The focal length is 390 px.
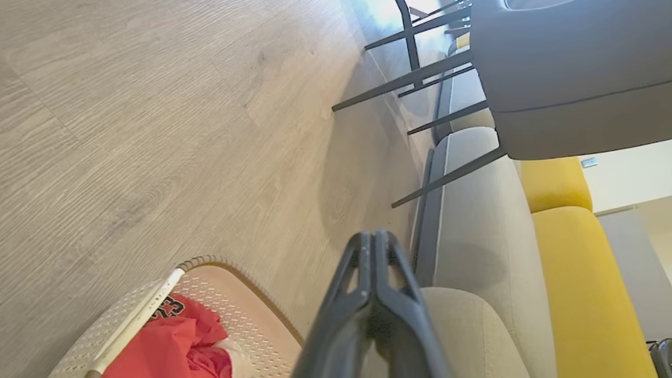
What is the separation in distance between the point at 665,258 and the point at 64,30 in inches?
108.66

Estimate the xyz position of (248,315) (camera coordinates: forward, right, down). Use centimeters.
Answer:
(51.8, -11.4, 16.6)

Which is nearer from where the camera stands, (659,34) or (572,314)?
(659,34)

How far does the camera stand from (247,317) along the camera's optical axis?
1.710 feet

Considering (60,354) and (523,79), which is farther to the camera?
(523,79)

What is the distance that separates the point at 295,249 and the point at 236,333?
0.278 metres

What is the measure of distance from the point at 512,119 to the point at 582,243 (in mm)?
1163

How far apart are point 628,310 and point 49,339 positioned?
75.22 inches

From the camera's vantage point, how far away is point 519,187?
5.164 ft

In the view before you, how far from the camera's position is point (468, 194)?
54.13 inches

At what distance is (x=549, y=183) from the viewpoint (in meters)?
2.084

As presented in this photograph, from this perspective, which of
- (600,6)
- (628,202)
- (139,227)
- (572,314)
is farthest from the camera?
(628,202)

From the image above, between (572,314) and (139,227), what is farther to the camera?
(572,314)

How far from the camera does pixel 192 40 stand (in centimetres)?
72.9

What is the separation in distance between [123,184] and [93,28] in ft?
0.763

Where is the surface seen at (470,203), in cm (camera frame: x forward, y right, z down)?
(132.6, 48.1, 4.8)

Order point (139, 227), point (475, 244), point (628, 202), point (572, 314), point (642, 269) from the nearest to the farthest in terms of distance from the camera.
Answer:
1. point (139, 227)
2. point (475, 244)
3. point (572, 314)
4. point (642, 269)
5. point (628, 202)

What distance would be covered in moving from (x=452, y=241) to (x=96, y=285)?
3.243 feet

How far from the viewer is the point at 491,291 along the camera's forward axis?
0.997 metres

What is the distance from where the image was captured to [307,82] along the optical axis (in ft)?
3.373

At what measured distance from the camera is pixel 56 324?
1.443 feet

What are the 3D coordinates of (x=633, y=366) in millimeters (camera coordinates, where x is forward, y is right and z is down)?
(1270, 1101, 665)

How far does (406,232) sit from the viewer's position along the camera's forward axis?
1297 mm
